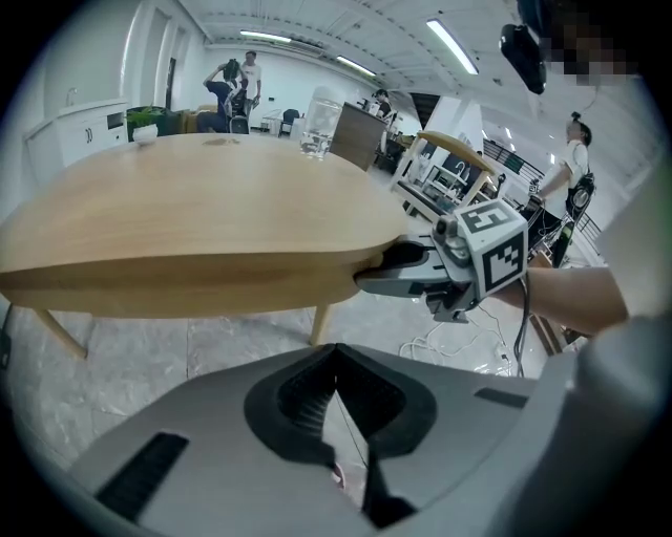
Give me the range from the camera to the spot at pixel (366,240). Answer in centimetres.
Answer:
12.5 cm
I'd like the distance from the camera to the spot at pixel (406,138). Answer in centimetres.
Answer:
358.2 cm
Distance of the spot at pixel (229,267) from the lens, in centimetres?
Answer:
8.2 cm
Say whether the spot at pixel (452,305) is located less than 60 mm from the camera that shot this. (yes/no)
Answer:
no
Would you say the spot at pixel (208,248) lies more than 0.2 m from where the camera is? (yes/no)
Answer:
no
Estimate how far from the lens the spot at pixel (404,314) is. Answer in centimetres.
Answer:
68.8 cm
